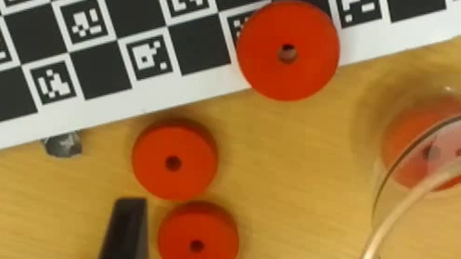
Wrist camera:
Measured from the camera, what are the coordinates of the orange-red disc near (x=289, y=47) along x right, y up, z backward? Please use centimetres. (3.2, 3.0, -25.2)
